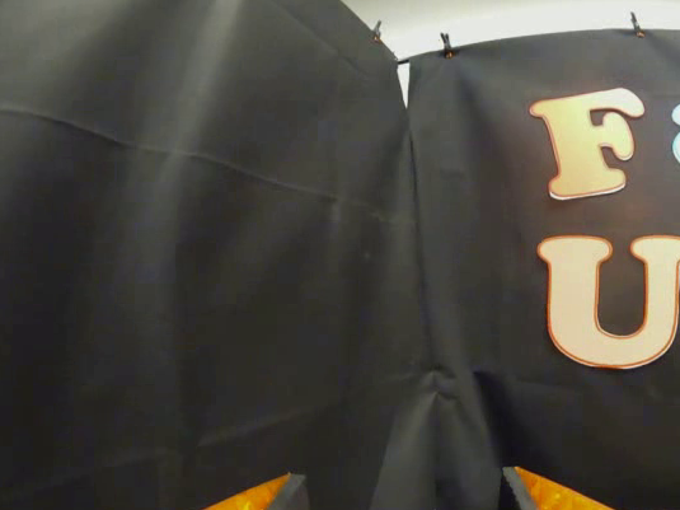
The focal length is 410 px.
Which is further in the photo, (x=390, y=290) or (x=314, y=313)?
(x=390, y=290)

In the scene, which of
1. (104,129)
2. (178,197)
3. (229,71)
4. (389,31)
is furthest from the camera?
(389,31)

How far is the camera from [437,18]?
128.9 cm

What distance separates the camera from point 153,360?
0.401m

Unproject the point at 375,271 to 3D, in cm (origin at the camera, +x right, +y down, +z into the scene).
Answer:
(7.3, 3.8, 83.6)

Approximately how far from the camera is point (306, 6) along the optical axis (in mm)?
700

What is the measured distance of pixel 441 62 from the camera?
42.61 inches

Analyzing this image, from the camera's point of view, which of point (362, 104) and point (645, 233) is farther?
point (362, 104)

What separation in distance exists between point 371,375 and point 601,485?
1.930 feet

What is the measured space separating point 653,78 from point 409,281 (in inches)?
33.72

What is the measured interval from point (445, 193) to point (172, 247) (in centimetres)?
74.7

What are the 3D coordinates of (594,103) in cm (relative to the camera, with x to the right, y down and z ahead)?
(58.3, -43.5, 77.3)

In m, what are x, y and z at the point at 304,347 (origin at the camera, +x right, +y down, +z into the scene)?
(-0.058, 0.163, 0.618)

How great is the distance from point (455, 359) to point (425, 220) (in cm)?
40.5

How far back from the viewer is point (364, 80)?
35.06 inches

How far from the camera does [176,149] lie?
45.3 cm

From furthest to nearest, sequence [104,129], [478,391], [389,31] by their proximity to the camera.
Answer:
[389,31] → [478,391] → [104,129]

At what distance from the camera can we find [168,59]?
0.437 m

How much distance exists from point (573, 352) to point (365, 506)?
23.00 inches

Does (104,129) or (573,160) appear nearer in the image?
(104,129)

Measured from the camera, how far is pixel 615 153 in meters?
0.726

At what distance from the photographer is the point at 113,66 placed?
36.9 cm

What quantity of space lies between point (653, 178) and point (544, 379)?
1.841 ft
